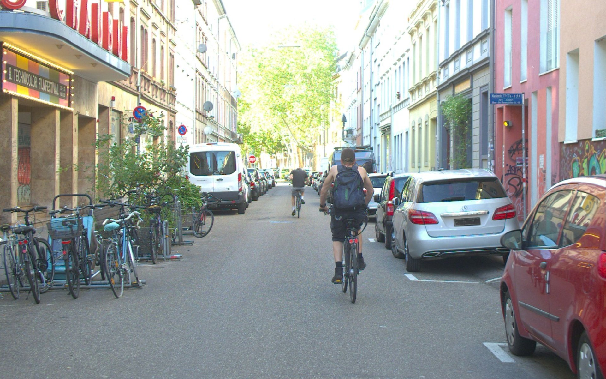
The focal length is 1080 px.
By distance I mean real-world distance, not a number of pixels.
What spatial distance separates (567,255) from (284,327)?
3707mm

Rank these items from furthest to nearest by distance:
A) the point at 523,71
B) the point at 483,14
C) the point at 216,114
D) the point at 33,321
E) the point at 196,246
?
1. the point at 216,114
2. the point at 483,14
3. the point at 523,71
4. the point at 196,246
5. the point at 33,321

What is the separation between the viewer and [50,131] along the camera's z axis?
27.7 metres

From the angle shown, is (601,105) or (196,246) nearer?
(601,105)

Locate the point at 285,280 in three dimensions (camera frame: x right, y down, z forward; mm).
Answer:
(-213, 1294, 14897)

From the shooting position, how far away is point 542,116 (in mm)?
25672

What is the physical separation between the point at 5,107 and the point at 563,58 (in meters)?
12.3

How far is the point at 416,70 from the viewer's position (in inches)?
2156

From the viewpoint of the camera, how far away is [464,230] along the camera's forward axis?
16.2 m

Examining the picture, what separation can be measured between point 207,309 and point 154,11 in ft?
110

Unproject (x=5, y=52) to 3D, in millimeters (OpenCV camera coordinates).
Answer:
(-6094, -2726, 22331)

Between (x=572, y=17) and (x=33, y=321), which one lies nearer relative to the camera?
(x=33, y=321)

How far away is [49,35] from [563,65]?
11077 millimetres

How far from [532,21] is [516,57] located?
7.28 ft

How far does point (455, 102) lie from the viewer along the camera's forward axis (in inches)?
1462

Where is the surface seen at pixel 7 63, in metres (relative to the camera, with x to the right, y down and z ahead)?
(-6.09, -2.52, 22.45)

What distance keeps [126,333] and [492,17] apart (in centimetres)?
2457

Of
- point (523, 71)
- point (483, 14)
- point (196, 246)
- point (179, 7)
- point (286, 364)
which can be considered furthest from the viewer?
point (179, 7)

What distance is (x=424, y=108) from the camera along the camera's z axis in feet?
167

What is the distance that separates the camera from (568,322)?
7164 mm

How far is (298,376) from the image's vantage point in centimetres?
809

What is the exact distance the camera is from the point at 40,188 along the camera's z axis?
32.2m

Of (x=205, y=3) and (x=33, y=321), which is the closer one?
(x=33, y=321)
